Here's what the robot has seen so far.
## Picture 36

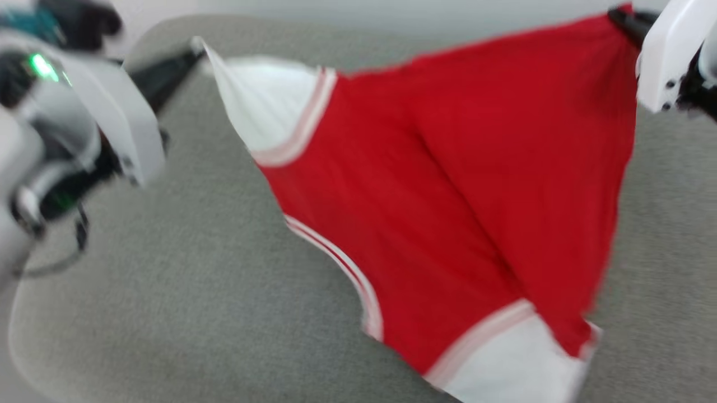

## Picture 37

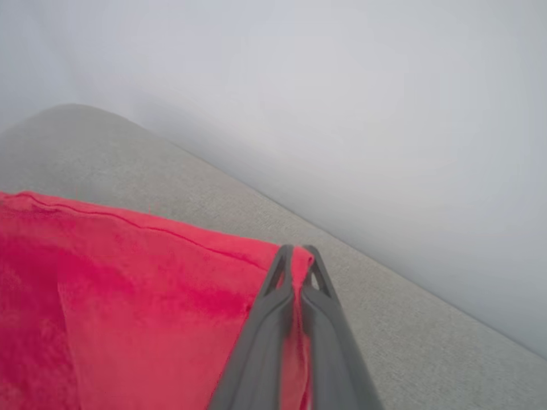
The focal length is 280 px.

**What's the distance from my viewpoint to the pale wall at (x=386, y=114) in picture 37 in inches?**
I'd say 12.0 inches.

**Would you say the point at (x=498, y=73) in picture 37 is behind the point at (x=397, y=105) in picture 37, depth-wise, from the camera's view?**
no

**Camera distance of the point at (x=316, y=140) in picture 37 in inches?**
It's about 15.2 inches away.

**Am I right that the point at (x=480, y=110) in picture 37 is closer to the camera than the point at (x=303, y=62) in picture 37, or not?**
yes

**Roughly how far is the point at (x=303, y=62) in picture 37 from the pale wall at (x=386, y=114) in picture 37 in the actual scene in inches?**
~4.3 inches

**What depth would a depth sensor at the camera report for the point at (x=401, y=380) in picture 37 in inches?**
Around 9.5 inches.

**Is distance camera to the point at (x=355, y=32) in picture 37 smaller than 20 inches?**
yes

